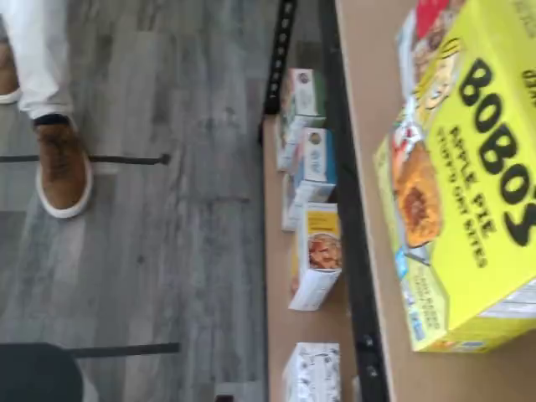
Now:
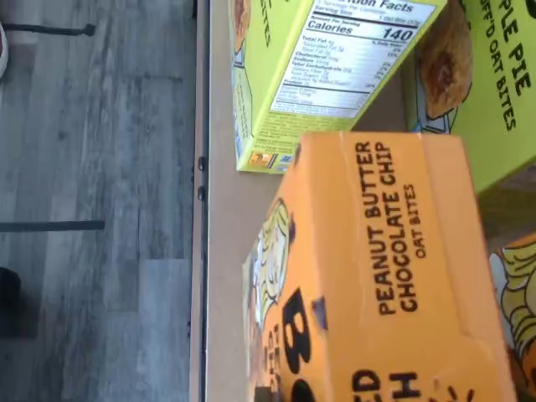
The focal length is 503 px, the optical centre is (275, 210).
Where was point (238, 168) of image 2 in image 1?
[415, 350]
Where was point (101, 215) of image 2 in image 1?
[177, 338]
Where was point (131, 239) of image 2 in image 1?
[206, 362]
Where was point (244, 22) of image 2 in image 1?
[430, 227]
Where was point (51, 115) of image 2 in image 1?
[130, 240]
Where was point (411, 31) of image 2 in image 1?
out of view
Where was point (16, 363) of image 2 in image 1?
out of view
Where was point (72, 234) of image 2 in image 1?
[149, 358]
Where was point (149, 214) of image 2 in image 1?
[223, 335]
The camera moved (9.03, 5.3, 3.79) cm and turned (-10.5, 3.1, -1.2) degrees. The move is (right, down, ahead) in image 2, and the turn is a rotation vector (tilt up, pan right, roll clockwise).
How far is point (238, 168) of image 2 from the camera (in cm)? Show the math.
Same point in image 1: (415, 350)
Lens distortion: small
Without the rotation = (415, 350) rotated by (10.5, -3.1, 1.2) degrees = (380, 256)
Shift in x = 380 - 238 = 142 px
Pixels from centre = 380 - 275 = 105 px
Depth = (focal length * move right - pixels from centre * move ahead) / shift = (503 * 9.03 - 105 * 3.79) / 142 = (4542.09 - 397.95) / 142 = 4144.14 / 142 = 29.2 cm
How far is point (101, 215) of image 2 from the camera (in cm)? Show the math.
Same point in image 1: (177, 338)
Lens distortion: small
Without the rotation = (177, 338) rotated by (10.5, -3.1, 1.2) degrees = (150, 242)
Shift in x = 150 - 101 = 49 px
Pixels from centre = 150 - 275 = -125 px
Depth = (focal length * move right - pixels from centre * move ahead) / shift = (503 * 9.03 - (-125) * 3.79) / 49 = (4542.09 - (-473.75)) / 49 = 5015.84 / 49 = 102.4 cm
